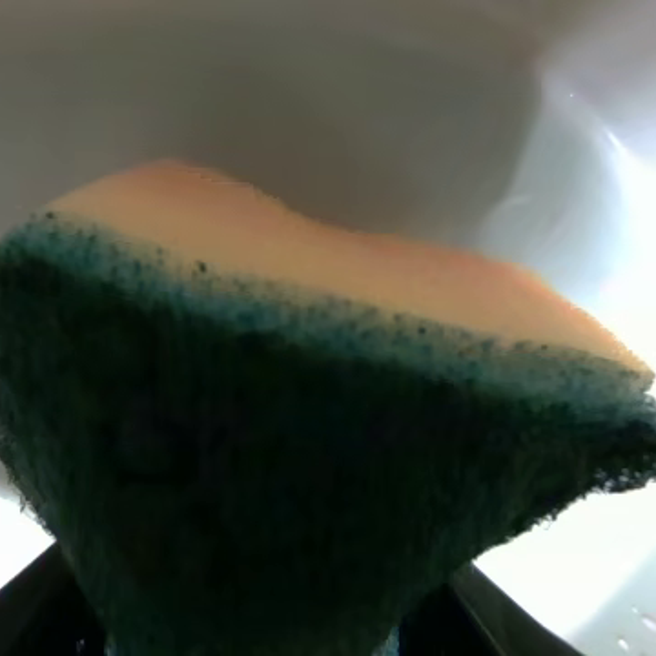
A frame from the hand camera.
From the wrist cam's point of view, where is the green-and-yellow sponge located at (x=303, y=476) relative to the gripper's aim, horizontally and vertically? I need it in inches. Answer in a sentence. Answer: The gripper is lined up with the green-and-yellow sponge located at (x=303, y=476) once it moves 0.2 inches right and 1.3 inches up.
